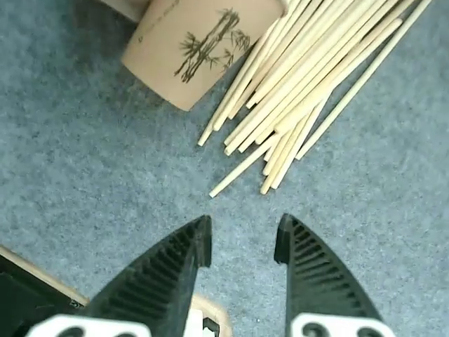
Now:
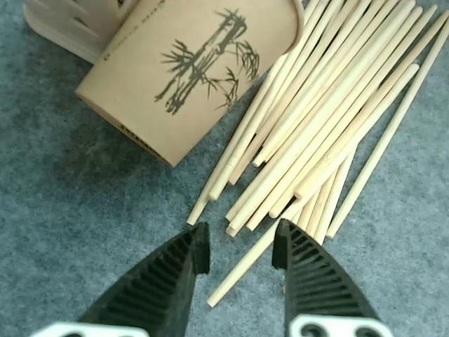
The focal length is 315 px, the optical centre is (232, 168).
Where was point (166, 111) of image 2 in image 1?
[182, 81]
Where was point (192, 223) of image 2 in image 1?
[201, 144]
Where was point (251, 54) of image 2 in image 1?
[243, 36]
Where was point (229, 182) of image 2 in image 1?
[228, 117]
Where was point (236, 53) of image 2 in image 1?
[231, 38]
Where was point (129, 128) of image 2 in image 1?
[157, 93]
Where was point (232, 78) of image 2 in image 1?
[228, 54]
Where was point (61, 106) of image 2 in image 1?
[107, 52]
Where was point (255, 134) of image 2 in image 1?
[251, 79]
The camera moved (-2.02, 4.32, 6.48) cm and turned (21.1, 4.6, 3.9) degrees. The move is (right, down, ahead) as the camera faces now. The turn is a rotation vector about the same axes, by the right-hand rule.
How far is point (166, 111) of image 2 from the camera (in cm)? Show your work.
Same point in image 1: (182, 81)
Lens distortion: small
Without the rotation = (182, 81) rotated by (-21.1, -4.6, -3.9) degrees = (156, 203)
Shift in y = 203 − 111 = 92 px
Pixels from centre = 203 − 168 = 35 px
Depth = (focal length × move down − pixels from centre × move ahead) ÷ shift = (315 × 4.32 − 35 × 6.48) ÷ 92 = (1360.8 − 226.8) ÷ 92 = 1134 ÷ 92 = 12.3 cm
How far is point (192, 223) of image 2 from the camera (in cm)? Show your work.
Same point in image 1: (201, 144)
Lens distortion: small
Without the rotation = (201, 144) rotated by (-21.1, -4.6, -3.9) degrees = (176, 266)
Shift in y = 266 − 223 = 43 px
Pixels from centre = 266 − 168 = 98 px
Depth = (focal length × move down − pixels from centre × move ahead) ÷ shift = (315 × 4.32 − 98 × 6.48) ÷ 43 = (1360.8 − 635.04) ÷ 43 = 725.76 ÷ 43 = 16.9 cm
